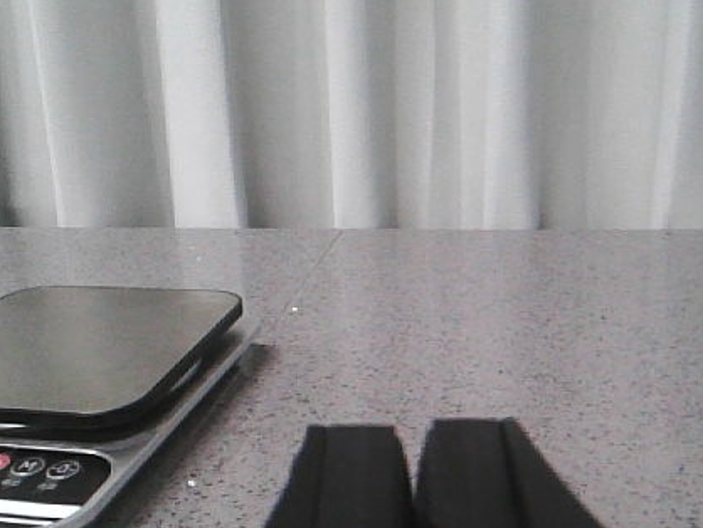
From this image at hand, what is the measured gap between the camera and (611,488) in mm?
330

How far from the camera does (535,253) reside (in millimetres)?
648

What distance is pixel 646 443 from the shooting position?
14.24 inches

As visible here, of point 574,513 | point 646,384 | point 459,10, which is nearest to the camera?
point 574,513

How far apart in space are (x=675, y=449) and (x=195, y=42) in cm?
53.1

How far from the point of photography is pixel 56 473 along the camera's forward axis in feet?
1.043

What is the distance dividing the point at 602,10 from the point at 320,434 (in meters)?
0.657

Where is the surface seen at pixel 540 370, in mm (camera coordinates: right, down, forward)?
(101, 57, 439)

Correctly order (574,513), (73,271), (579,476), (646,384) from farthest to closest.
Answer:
(73,271) → (646,384) → (579,476) → (574,513)

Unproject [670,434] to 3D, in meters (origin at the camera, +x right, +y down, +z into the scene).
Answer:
(0.144, 0.077, 0.369)

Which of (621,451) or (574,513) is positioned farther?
(621,451)

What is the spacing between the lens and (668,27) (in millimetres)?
663

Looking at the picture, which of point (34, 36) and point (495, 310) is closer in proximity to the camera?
point (495, 310)

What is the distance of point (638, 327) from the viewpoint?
0.489m

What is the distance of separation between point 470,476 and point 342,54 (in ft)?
2.096

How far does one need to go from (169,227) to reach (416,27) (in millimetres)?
285

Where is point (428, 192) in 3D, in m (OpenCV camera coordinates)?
(0.070, -0.065, 0.749)

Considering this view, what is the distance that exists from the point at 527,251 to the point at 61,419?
1.355 feet

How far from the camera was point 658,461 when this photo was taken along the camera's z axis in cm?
34.8

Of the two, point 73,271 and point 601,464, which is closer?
point 601,464

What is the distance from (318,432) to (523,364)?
0.357 meters

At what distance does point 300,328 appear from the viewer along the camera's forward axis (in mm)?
510

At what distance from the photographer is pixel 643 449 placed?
0.357m
